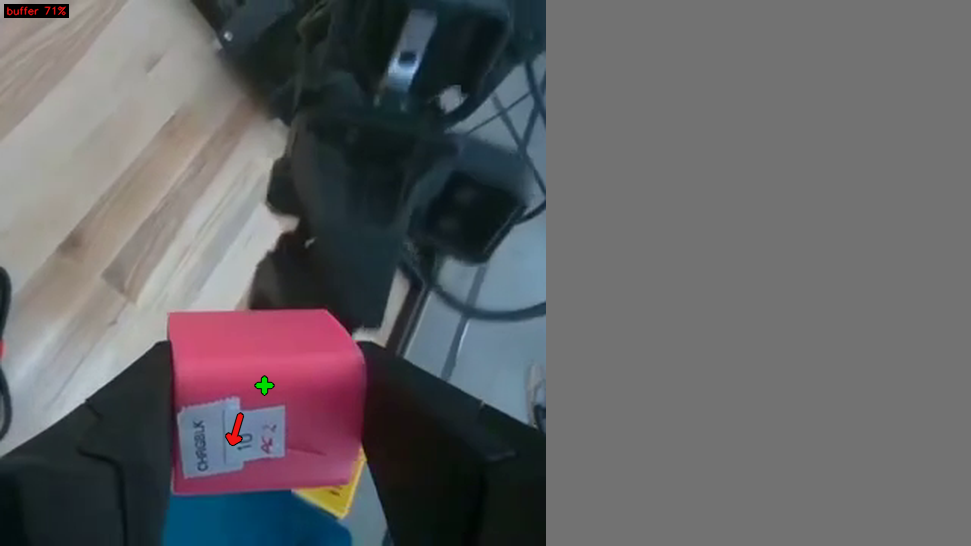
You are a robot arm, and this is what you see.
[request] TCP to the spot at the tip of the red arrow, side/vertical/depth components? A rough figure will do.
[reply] Left 8 millimeters, down 9 millimeters, back 16 millimeters.
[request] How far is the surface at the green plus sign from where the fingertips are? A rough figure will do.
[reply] Approximately 15 millimeters.
